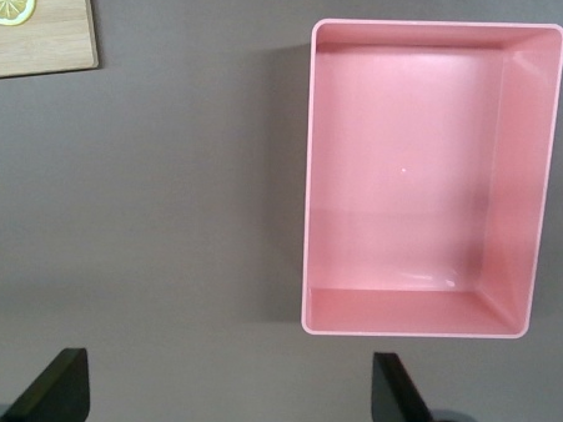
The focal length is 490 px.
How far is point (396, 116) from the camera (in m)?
0.56
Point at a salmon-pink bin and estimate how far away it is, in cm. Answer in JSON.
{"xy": [431, 114], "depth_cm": 56.3}
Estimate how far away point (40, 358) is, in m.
0.63
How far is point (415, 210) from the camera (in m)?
0.58
